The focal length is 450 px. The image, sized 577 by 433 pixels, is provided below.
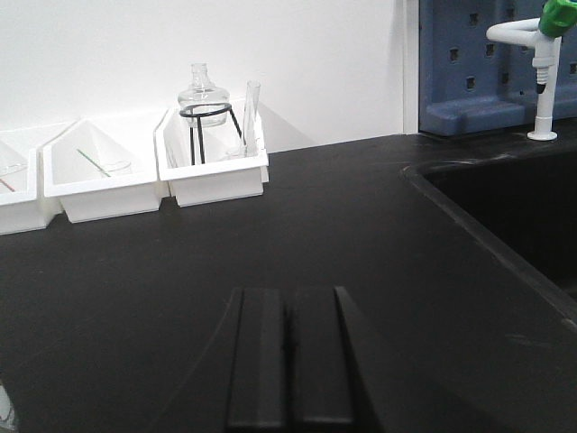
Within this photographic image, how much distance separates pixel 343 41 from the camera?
815 millimetres

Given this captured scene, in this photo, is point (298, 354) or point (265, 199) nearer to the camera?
point (298, 354)

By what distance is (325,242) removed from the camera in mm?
524

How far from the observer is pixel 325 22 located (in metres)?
0.798

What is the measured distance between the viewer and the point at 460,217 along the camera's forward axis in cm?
54.4

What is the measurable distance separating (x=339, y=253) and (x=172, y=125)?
1.291ft

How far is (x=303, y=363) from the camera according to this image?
0.278ft

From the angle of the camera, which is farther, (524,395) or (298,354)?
(524,395)

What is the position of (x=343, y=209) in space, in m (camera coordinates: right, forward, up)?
(0.074, 0.598, -0.010)

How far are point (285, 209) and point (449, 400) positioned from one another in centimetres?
55.1

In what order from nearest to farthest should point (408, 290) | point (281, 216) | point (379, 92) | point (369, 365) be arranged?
point (369, 365)
point (408, 290)
point (281, 216)
point (379, 92)

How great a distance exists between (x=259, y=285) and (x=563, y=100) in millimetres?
694

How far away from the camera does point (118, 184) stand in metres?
0.624

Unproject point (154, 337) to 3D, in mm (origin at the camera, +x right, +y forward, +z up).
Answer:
(-120, 399, -121)

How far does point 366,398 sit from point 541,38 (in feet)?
2.477

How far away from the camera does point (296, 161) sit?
80.9 centimetres

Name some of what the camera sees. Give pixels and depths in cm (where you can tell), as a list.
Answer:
- green-capped tap (545, 55): 68.3 cm
- sunken sink (514, 207): 60.2 cm
- blue pegboard (469, 62): 83.4 cm
- black tripod (200, 114): 65.9 cm
- transparent chemical (251, 107)

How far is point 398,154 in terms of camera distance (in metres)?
0.782
